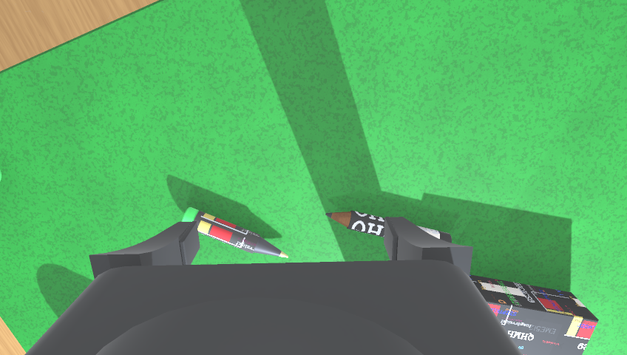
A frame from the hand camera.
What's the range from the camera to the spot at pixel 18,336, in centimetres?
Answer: approx. 39 centimetres
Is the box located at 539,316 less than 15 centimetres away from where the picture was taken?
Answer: no
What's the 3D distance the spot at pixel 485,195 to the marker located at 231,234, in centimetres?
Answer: approx. 22 centimetres
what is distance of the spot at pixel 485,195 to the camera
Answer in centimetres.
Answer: approx. 33 centimetres
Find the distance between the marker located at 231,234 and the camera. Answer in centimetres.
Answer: approx. 33 centimetres
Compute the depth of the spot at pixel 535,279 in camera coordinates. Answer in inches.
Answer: approx. 14 inches
